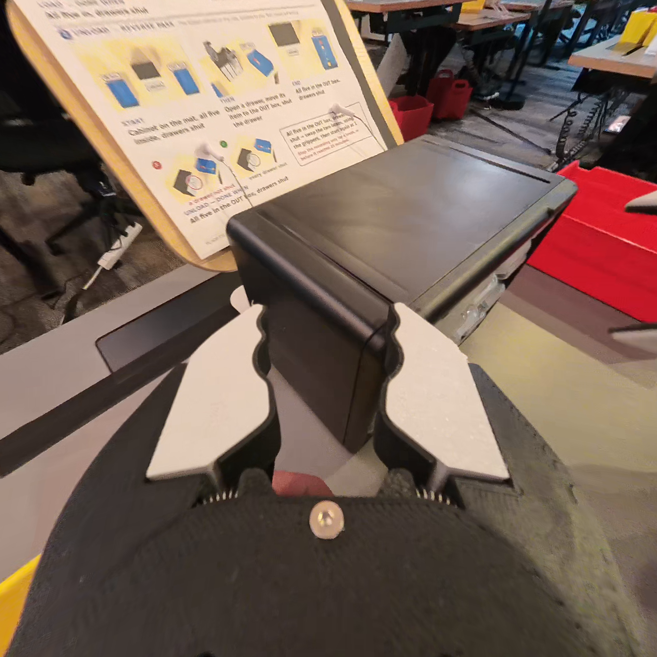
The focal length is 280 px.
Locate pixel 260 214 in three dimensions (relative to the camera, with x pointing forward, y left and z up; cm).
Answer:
(20.8, 5.1, 8.6)

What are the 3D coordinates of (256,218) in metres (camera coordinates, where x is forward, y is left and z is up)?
(0.205, 0.054, 0.082)

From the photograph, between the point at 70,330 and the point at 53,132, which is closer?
the point at 70,330

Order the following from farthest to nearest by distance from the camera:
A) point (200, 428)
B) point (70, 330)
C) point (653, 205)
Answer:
point (70, 330) → point (653, 205) → point (200, 428)

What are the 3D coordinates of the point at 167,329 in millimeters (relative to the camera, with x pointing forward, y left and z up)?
(410, 240, -1)

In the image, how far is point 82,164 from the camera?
1.21 metres

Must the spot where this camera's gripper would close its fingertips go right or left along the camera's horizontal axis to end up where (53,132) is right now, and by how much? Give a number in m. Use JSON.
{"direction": "left", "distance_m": 1.210}

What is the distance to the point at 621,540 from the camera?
0.26 meters

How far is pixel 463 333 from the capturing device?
296 millimetres

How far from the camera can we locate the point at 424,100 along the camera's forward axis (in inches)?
96.29

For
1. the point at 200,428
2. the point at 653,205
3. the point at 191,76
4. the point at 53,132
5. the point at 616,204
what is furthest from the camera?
the point at 53,132

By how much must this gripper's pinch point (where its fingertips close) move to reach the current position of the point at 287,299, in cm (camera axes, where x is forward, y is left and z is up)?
(4.7, 2.8, 1.0)

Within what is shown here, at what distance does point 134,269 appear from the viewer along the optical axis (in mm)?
1468

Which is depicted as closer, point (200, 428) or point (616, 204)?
point (200, 428)

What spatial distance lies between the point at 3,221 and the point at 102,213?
2.789ft

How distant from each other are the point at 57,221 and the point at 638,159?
143.00 inches

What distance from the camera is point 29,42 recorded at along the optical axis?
188mm

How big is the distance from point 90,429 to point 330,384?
0.31m

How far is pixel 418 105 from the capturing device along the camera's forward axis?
2525 millimetres

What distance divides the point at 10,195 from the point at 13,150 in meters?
1.25

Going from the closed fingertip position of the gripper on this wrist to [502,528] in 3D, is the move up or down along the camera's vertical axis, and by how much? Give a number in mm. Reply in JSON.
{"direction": "down", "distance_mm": 48}

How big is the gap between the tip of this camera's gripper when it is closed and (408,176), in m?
0.18

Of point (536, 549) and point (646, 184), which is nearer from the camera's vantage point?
point (536, 549)

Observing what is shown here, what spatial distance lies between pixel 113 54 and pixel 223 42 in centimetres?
9.7

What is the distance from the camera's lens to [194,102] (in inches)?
9.46

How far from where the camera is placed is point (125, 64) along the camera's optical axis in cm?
21.4

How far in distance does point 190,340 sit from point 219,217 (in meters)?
0.21
